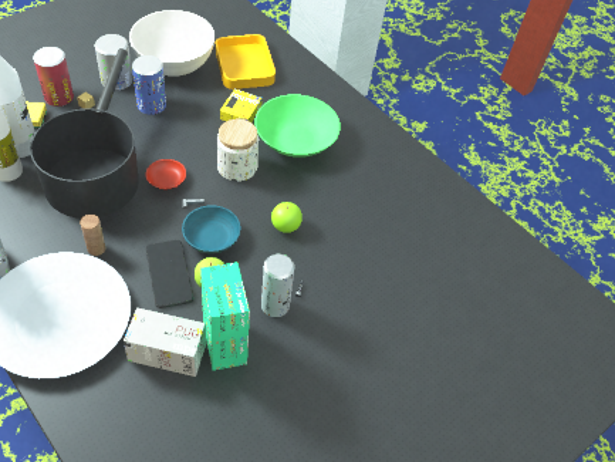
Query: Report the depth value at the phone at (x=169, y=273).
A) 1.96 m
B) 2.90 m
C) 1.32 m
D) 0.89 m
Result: C
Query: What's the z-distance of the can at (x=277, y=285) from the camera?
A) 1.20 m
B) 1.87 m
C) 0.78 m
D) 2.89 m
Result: A
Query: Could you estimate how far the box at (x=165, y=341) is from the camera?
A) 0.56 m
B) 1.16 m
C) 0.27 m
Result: B
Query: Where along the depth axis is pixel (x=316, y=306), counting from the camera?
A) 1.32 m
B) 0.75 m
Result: A
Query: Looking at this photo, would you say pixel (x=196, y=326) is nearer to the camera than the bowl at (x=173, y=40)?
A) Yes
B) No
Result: A
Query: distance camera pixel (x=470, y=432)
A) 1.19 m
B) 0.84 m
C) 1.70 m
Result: A
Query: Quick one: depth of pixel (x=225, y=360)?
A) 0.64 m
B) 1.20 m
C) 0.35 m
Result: B
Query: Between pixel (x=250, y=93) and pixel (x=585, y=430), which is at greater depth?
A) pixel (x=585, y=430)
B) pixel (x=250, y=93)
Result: B
